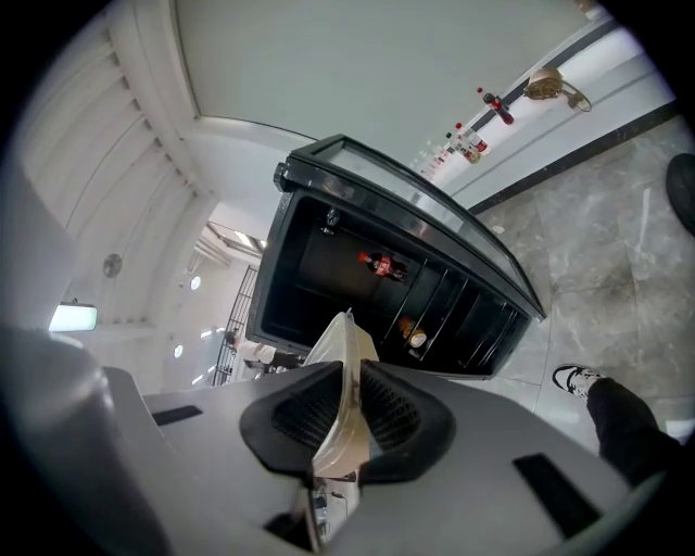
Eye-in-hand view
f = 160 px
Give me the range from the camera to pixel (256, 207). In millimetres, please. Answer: 2213
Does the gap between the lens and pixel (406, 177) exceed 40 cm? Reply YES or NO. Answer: YES
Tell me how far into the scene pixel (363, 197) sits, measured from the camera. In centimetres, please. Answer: 27.8
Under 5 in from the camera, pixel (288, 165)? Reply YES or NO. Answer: NO
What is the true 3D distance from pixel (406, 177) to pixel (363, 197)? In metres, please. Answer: 0.405
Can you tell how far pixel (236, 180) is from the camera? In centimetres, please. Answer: 168.8
